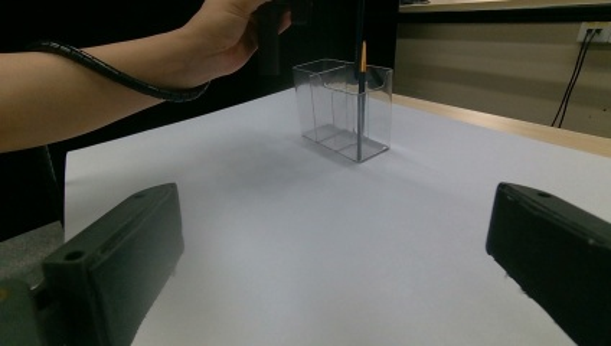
lens-to-surface at (519, 49) distance: 1262 mm
Euclidean distance the surface at (30, 245) to the brush handle at (362, 84): 1635 mm
farther from lens, the surface at (172, 293) or the brush handle at (362, 84): The brush handle at (362, 84)
the surface at (242, 312) vs the surface at (30, 245) closest: The surface at (242, 312)
d(the surface at (389, 257), the surface at (580, 179)): 220 mm
range delta the surface at (580, 179) minus the surface at (389, 257): 60 mm
3D distance between the surface at (172, 293) and the surface at (216, 316): 46 mm
